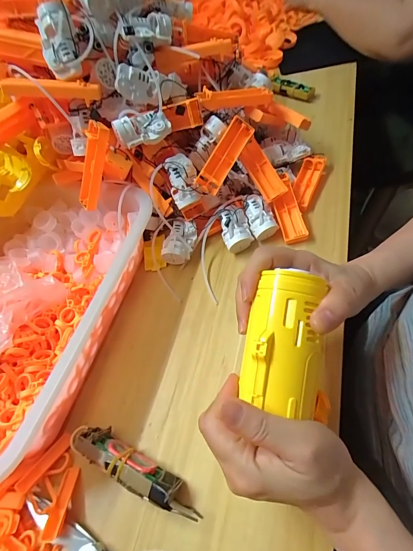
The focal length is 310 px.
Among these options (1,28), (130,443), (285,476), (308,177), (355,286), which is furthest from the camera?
(308,177)

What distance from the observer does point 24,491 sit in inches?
11.99

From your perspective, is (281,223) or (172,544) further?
(281,223)

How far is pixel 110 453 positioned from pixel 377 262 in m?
0.318

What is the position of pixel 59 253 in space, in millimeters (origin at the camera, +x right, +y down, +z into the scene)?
(-218, -32, 452)

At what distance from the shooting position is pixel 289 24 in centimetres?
81.7

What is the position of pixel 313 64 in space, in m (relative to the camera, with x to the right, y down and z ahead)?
(0.241, -0.477, 0.690)

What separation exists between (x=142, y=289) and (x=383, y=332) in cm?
31.5

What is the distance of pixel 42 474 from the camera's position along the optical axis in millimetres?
316

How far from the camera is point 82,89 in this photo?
0.367 meters

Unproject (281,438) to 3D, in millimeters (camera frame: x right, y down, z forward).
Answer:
(46, 99, 187)

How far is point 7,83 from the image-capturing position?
35.3 centimetres

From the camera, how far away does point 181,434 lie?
1.051 ft

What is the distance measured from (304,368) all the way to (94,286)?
0.281m

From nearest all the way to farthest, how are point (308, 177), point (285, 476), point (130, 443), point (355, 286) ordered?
point (285, 476), point (355, 286), point (130, 443), point (308, 177)

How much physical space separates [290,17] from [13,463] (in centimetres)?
107.3

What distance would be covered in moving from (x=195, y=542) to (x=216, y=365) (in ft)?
0.522

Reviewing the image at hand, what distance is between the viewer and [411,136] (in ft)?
2.306

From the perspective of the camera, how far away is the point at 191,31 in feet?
1.456

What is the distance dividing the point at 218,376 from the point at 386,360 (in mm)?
176

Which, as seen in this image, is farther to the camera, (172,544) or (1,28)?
(1,28)

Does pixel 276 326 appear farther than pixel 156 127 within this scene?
No

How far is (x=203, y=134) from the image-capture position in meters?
0.437
